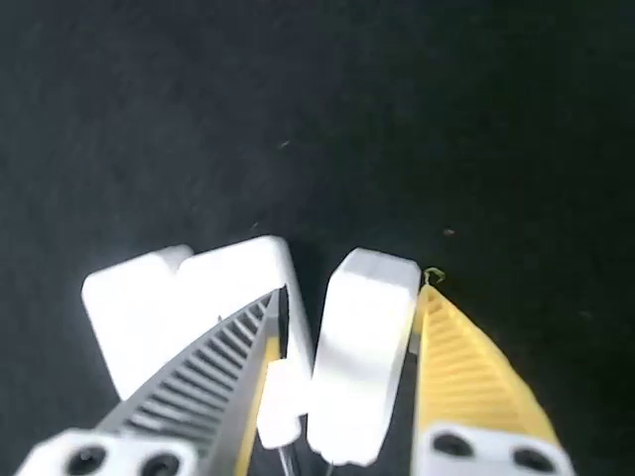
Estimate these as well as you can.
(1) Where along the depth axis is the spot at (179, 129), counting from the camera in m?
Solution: Approximately 0.136 metres
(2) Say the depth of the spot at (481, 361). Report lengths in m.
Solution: Approximately 0.096 metres
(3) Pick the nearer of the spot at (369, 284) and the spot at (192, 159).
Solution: The spot at (369, 284)
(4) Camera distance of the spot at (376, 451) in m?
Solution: Approximately 0.110 metres
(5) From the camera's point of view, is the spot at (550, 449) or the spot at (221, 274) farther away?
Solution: The spot at (221, 274)
